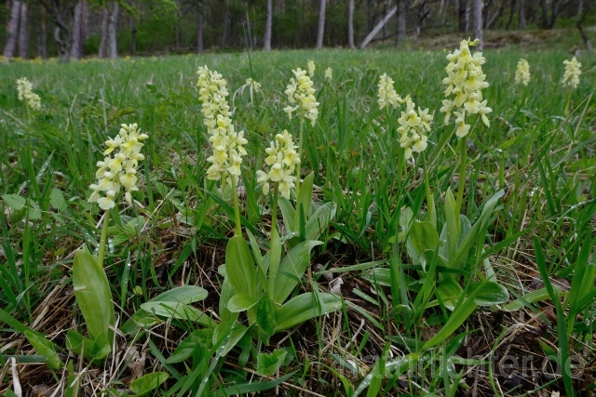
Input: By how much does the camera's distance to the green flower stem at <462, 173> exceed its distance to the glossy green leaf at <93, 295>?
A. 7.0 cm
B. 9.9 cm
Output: A
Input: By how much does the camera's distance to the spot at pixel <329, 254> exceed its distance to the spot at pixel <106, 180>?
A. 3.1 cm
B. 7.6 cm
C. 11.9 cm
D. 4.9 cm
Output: C
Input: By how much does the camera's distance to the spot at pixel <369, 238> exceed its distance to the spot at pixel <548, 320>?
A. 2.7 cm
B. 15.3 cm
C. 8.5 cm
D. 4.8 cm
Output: C
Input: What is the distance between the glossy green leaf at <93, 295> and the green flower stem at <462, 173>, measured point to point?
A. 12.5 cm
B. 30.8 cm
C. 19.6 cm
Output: B
